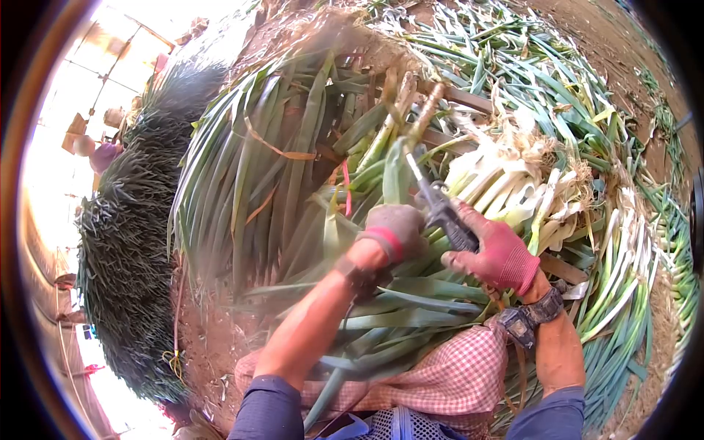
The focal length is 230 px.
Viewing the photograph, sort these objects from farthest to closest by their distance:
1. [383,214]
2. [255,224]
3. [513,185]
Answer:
1. [255,224]
2. [513,185]
3. [383,214]

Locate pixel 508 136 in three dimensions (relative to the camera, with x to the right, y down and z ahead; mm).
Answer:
(322, -198, 412)

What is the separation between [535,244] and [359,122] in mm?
449

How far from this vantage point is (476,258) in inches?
9.78

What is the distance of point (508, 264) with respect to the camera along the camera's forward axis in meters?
0.223

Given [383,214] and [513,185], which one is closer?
[383,214]

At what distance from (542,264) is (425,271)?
11.72 inches

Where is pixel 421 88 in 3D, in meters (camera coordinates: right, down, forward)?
(0.141, -0.350, 0.498)

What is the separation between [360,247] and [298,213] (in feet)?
0.737

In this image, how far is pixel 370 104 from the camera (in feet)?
1.651

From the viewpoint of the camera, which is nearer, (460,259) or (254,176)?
(460,259)

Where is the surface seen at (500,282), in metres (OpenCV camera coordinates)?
(0.160, 0.071, 0.228)

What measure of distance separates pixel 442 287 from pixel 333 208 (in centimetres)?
23.0

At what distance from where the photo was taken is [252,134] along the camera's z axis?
15.19 inches

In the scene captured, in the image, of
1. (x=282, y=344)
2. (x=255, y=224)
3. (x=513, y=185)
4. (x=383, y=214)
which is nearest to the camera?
(x=282, y=344)

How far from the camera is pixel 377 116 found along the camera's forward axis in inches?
18.68

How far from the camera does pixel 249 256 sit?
45.9cm

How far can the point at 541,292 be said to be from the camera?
0.664 ft

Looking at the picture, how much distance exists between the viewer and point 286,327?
0.832 feet

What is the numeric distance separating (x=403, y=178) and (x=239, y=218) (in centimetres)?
35.4

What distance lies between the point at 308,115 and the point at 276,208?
0.686 feet

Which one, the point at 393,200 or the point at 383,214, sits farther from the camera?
the point at 393,200

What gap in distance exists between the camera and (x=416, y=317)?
0.305 metres
